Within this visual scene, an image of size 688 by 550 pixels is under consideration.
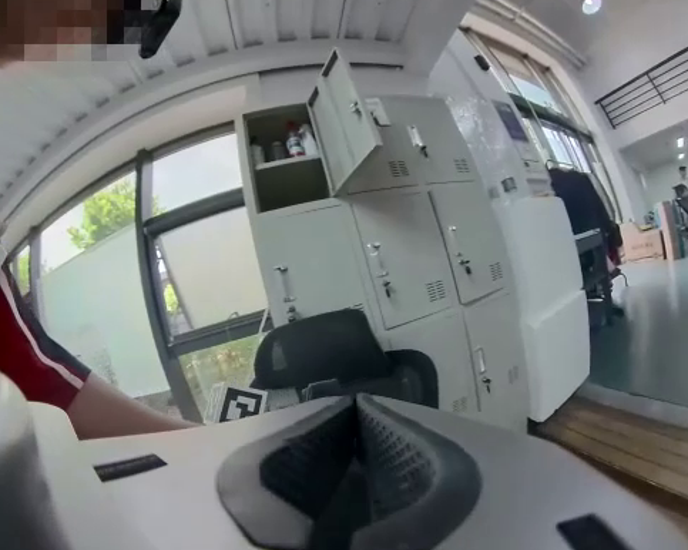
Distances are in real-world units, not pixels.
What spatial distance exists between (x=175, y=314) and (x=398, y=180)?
5.264 feet

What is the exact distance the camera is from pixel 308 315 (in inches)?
24.83

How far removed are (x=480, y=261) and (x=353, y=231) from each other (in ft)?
1.635

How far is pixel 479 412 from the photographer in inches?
26.61

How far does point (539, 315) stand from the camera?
2.328 feet

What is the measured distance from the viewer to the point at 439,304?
69.4cm

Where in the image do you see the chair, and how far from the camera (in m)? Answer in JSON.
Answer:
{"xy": [331, 348], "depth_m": 0.503}

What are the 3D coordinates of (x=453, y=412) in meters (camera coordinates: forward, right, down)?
(0.660, 0.409, 0.512)

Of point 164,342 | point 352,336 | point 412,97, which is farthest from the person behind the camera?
point 164,342

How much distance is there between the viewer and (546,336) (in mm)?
683

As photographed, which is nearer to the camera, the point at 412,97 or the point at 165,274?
the point at 412,97

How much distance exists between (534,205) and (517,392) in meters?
0.850

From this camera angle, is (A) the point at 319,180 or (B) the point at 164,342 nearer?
(A) the point at 319,180

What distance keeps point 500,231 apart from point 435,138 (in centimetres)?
47.0

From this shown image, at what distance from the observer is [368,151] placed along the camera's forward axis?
0.496m

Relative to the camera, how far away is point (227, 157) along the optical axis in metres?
1.445

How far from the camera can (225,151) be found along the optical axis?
1449 mm

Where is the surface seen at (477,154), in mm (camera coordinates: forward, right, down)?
(827, 604, -563)
